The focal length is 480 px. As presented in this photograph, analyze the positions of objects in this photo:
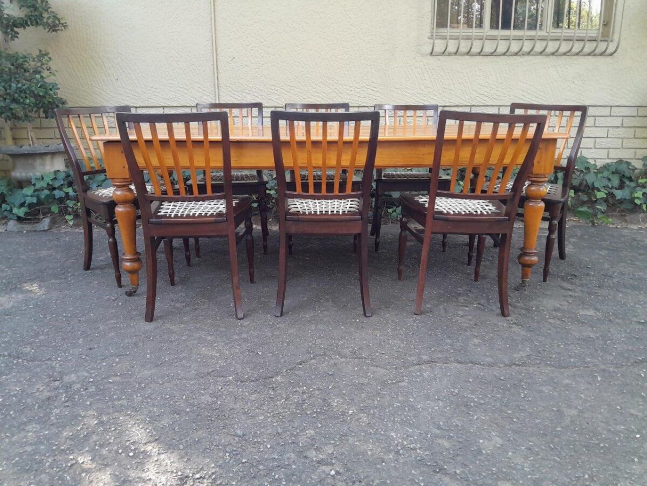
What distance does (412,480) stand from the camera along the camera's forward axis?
1388 mm

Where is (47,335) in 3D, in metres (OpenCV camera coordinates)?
(-1.28, 0.43, 2.25)

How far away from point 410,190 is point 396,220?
1.17 metres

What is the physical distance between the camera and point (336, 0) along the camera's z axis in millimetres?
4223

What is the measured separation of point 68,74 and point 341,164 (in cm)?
323

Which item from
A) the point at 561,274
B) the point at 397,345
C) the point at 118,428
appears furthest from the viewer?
the point at 561,274

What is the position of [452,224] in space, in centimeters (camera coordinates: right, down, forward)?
(63, -9, 237)

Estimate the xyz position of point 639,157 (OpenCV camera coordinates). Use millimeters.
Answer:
(2999, -807, 4586)

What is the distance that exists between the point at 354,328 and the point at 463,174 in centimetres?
262

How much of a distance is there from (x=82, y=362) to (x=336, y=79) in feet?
10.8

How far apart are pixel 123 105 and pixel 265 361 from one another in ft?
11.1

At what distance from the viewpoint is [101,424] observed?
1.63 m

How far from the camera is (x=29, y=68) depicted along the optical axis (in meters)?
4.00

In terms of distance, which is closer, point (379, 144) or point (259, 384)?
point (259, 384)

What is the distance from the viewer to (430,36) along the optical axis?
431 cm

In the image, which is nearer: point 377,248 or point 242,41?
point 377,248

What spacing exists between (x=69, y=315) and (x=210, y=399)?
1.15m

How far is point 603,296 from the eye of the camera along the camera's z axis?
2662mm

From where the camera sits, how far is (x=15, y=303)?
8.57ft

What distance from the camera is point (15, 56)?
3840 millimetres

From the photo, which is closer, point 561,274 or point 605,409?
point 605,409

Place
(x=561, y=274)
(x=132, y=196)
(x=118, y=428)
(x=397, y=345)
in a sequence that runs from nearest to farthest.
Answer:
1. (x=118, y=428)
2. (x=397, y=345)
3. (x=132, y=196)
4. (x=561, y=274)

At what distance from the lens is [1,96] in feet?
12.4
